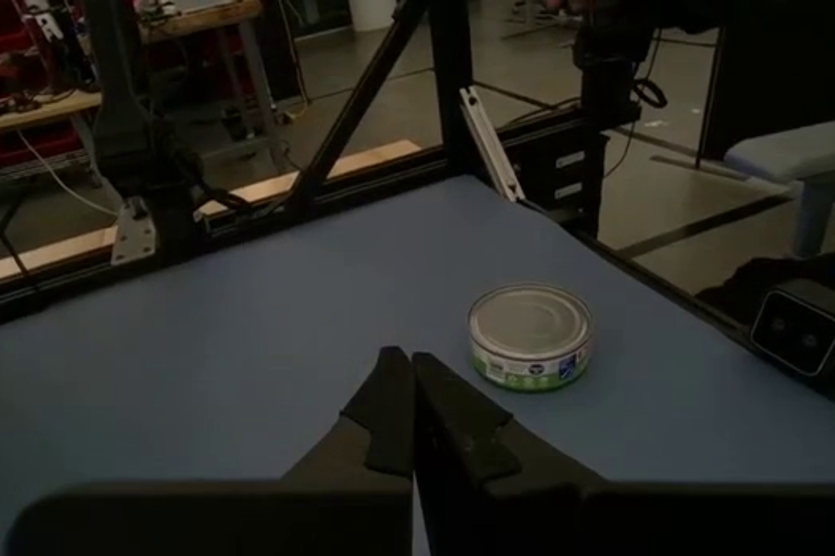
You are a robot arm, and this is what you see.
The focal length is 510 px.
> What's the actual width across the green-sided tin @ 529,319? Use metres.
0.08 m
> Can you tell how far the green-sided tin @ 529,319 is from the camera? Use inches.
14 in
